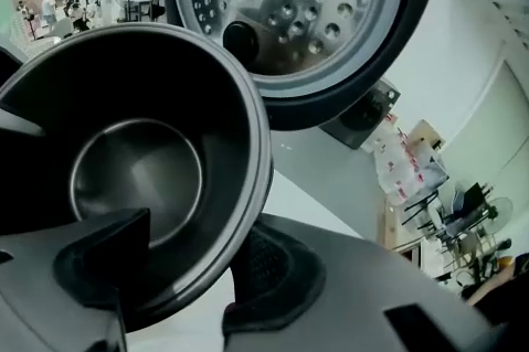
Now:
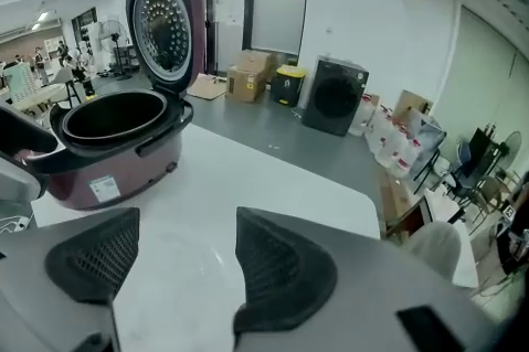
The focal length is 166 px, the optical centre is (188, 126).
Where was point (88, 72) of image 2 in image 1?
[93, 24]
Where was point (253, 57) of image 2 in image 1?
hidden
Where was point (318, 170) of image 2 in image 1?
[325, 182]
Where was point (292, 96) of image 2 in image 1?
hidden
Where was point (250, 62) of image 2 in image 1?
hidden
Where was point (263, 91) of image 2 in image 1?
hidden
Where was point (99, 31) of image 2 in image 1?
out of view
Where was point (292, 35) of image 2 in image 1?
hidden
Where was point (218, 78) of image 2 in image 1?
hidden
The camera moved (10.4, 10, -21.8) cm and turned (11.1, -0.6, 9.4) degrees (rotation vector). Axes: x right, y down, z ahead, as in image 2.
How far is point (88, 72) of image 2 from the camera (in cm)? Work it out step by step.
In image 1: (93, 24)
Lens distortion: too large to triangulate
Depth by eye ≈ 468.9 cm
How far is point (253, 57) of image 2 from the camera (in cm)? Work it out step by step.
In image 1: hidden, so can't triangulate
Depth by eye ≈ 245.3 cm
